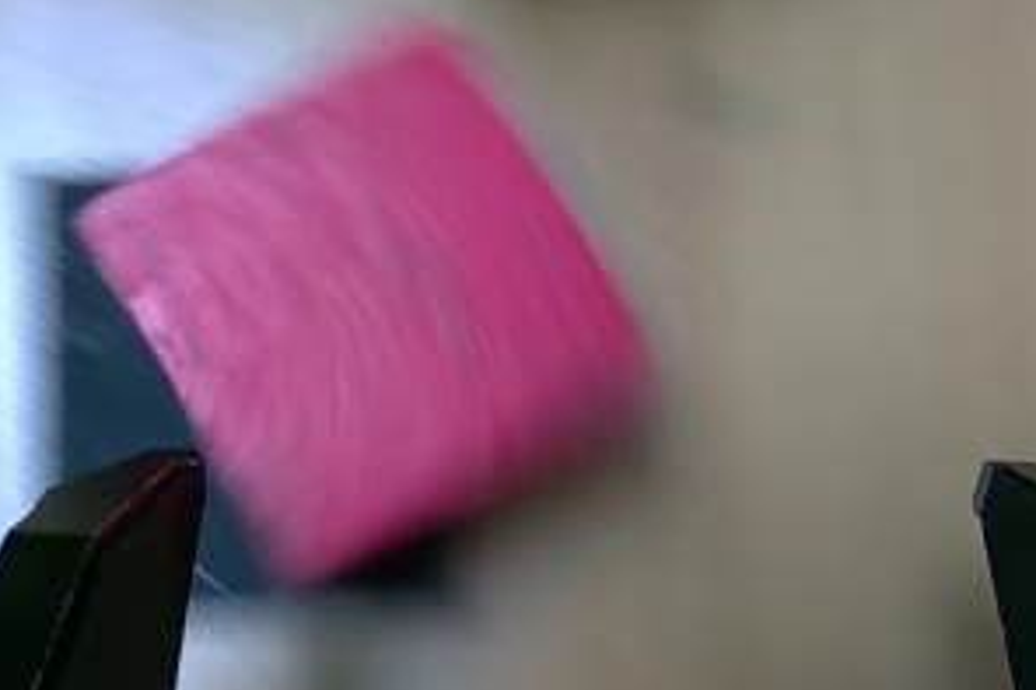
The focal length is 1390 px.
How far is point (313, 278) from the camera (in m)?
0.132
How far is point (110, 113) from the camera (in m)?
0.168
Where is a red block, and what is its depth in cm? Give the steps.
Pixel: (369, 334)
Endpoints: (263, 106), (489, 505)
Span in the image = √((489 - 263)² + (505 - 106)²) = 459 px
Physical span ≈ 4.4 cm
Distance from the camera = focal length · physical span / span in the image = 1390 · 4.4 / 459 = 13.3 cm
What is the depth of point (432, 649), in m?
0.163
